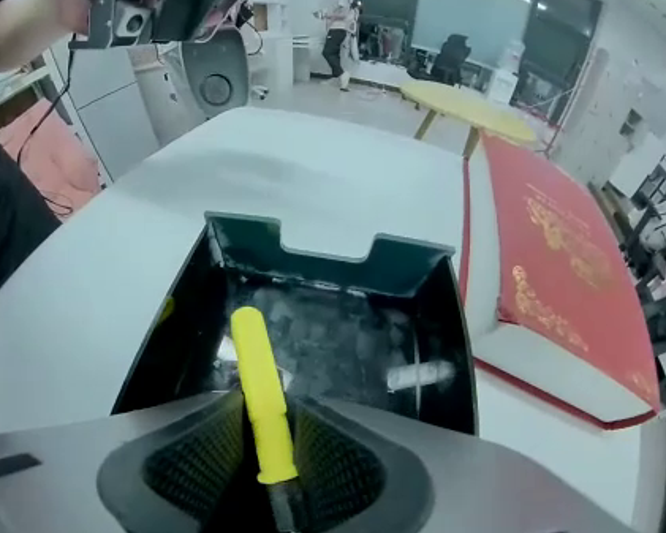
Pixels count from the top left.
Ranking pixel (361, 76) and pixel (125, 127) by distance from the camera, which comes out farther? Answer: Pixel (361, 76) is deeper.
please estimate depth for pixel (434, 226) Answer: I'd say 0.22 meters.
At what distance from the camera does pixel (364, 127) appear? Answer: Pixel (364, 127) sits about 0.34 meters away.
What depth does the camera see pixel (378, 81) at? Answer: Approximately 3.37 meters.
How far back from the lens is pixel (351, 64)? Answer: Its depth is about 3.19 meters.
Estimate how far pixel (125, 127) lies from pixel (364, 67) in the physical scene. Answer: I'd say 3.64 meters.
